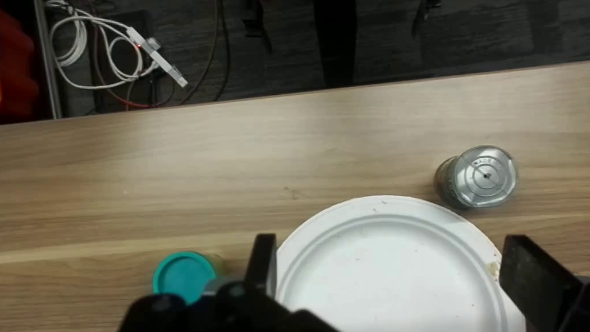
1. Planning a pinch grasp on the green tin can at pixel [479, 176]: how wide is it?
Best guess: 0.043m.
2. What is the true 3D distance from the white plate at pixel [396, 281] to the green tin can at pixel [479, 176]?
Somewhere around 0.117m.
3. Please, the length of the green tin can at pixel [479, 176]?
It comes to about 0.064m.
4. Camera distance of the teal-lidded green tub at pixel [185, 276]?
Its depth is about 0.328m.
